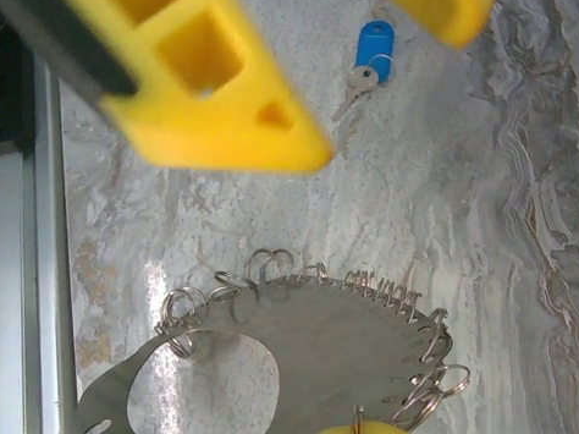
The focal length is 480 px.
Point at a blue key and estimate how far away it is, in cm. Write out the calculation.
Position in the image: (378, 36)
Opposite edges: (358, 49), (392, 52)
Apparent span = √((392 − 358)² + (52 − 49)²) = 34 px
Real span ≈ 2.2 cm
Distance from the camera = focal length × real span / apparent span = 480 × 2.2 / 34 = 31.1 cm
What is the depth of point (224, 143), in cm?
7.9
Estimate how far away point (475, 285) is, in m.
0.258
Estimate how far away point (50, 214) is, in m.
0.278
